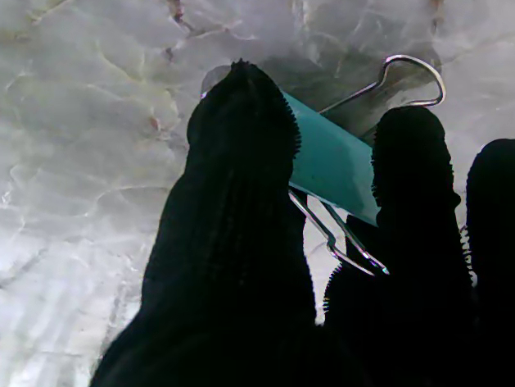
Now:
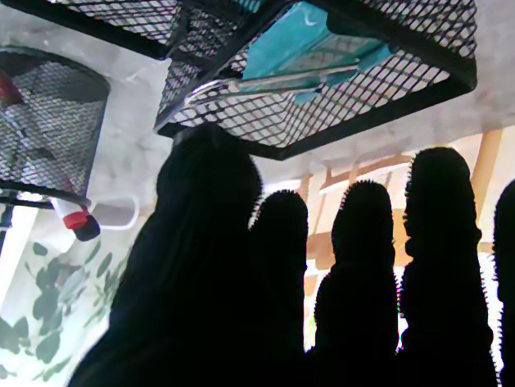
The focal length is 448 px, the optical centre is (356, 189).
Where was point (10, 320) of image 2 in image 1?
out of view
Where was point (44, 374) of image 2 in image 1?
out of view
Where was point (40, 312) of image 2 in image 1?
out of view
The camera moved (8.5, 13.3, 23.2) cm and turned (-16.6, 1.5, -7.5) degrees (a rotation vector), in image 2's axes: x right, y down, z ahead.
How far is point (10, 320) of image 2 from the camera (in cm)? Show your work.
Match in image 1: out of view, so can't triangulate
Depth by eye ≈ 96.1 cm
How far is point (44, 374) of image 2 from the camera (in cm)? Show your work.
Match in image 1: out of view, so can't triangulate
Depth by eye ≈ 88.6 cm
